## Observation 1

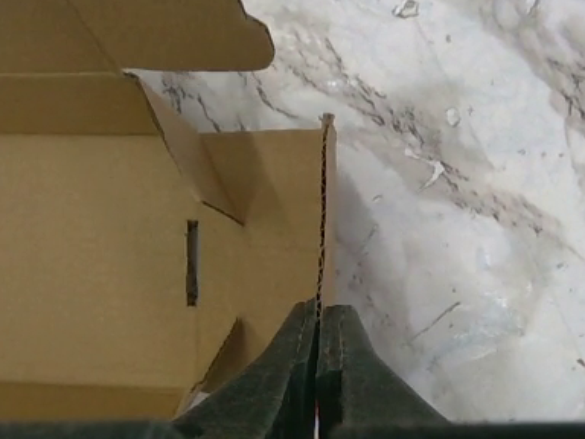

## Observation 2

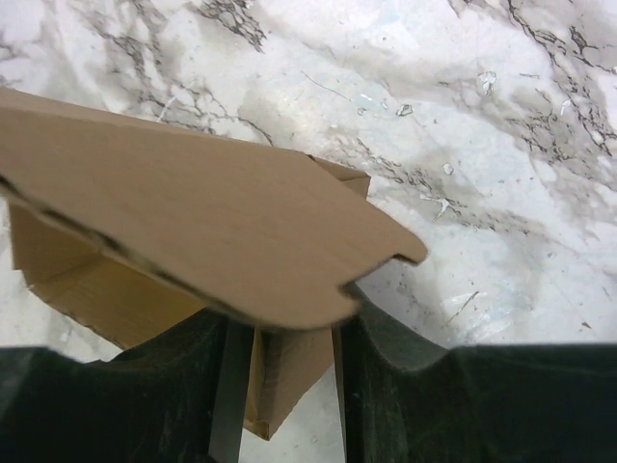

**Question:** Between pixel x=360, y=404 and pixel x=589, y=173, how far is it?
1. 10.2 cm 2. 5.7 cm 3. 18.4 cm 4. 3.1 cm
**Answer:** 3.

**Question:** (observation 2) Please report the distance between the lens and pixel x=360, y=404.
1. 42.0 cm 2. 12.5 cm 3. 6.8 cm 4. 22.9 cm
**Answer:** 3.

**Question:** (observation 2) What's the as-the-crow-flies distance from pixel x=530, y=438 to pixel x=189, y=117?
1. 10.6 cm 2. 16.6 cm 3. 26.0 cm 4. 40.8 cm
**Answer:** 3.

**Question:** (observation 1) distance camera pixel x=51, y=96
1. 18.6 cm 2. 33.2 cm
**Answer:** 1.

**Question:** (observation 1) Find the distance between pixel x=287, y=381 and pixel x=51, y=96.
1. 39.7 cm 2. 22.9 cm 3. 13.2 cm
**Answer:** 3.

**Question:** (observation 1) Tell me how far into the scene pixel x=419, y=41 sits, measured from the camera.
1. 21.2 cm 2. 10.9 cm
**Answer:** 1.

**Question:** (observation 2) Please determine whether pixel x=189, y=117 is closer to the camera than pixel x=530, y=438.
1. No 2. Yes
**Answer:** 1.

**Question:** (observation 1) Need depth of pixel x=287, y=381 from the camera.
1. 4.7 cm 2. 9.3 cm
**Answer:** 2.

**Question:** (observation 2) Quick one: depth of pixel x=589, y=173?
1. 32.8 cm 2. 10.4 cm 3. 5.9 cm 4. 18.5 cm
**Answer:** 4.

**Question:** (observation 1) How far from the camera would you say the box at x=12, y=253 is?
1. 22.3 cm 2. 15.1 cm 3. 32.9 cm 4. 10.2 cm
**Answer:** 1.

